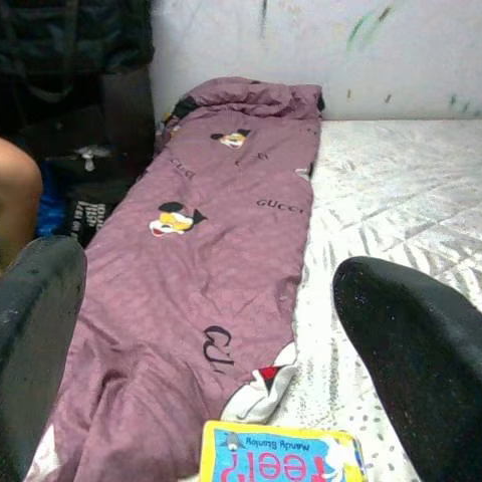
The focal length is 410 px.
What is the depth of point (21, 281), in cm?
7.4
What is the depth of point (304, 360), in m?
0.537
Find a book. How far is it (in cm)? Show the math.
Pixel: (282, 458)
Edge pixels: (201, 451), (360, 451)
Size in pixels = 360 - 201 = 159 px
Physical size ≈ 16.8 cm
Depth = focal length · physical size / size in pixels = 410 · 16.8 / 159 = 43.3 cm
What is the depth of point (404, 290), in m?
0.075
